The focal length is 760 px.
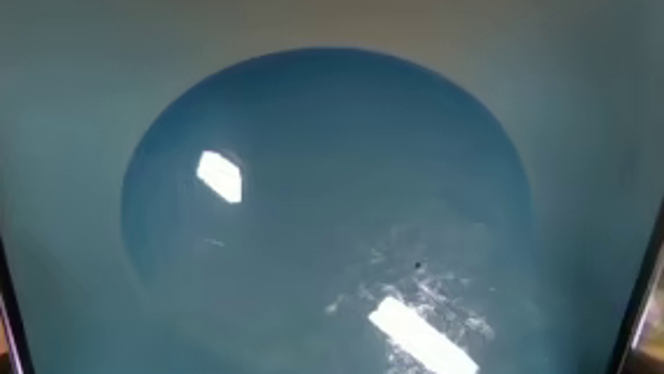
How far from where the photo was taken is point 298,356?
0.287 feet

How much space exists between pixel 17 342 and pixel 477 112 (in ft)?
0.18

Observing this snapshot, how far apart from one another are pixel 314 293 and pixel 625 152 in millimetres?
35

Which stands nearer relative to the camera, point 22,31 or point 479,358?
point 22,31

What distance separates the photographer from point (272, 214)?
0.256ft

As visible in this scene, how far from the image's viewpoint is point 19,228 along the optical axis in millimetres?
77

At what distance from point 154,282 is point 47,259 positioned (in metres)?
0.01

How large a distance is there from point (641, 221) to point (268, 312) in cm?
4.1

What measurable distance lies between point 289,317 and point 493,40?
3.8 cm

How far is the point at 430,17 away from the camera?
0.07 metres

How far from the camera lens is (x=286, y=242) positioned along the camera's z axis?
80 millimetres

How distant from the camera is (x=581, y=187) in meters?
0.08

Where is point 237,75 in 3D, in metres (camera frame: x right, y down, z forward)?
(-0.009, -0.010, 0.070)

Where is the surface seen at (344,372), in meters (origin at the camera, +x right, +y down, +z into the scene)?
(0.001, 0.021, 0.089)

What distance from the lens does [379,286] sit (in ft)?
0.27

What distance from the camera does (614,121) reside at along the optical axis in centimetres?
7.3

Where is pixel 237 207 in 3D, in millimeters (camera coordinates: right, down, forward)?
(-10, 2, 77)

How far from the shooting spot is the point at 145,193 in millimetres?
76

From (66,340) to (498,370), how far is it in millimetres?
49
